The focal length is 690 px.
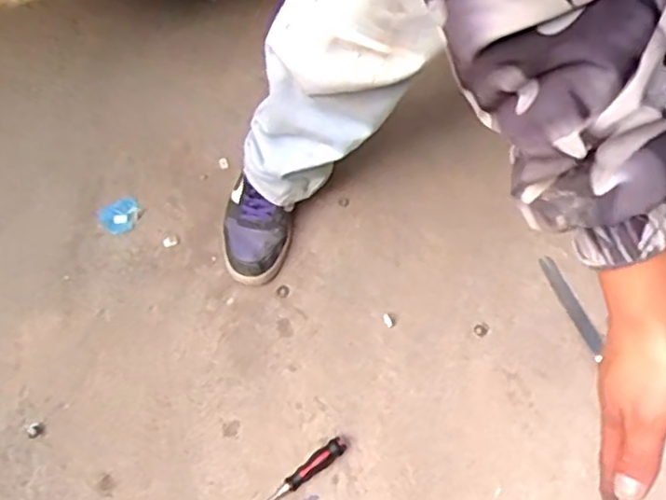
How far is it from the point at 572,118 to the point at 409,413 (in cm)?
69.4

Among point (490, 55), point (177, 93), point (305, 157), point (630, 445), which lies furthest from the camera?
point (177, 93)

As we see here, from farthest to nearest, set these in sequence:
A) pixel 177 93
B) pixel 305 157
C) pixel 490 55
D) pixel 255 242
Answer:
pixel 177 93, pixel 255 242, pixel 305 157, pixel 490 55

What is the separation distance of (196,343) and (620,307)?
2.450 ft

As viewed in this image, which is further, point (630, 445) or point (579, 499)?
point (579, 499)

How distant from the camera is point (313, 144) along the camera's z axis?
0.92 metres

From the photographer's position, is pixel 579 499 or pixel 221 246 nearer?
pixel 579 499

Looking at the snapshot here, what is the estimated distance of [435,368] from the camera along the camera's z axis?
3.310ft

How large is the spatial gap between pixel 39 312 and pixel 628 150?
3.148 ft

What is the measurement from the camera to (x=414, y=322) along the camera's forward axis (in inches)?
41.17

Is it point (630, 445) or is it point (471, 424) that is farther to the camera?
point (471, 424)

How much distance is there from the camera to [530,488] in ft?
3.09

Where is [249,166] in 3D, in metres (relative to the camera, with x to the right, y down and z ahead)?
(-0.121, -0.120, 0.999)

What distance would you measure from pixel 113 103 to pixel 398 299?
2.071 ft

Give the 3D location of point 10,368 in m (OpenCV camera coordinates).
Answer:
(-0.479, 0.177, 1.030)

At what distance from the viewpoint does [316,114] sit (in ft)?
2.89

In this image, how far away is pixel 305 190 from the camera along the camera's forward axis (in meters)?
1.04

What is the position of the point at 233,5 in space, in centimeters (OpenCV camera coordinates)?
(-19.1, -46.9, 132.8)

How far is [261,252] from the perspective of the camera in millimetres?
1036

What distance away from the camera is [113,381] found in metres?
1.00

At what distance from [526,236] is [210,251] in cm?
49.9

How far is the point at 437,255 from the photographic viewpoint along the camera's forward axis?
108.8cm

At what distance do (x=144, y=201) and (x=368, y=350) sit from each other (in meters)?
0.45
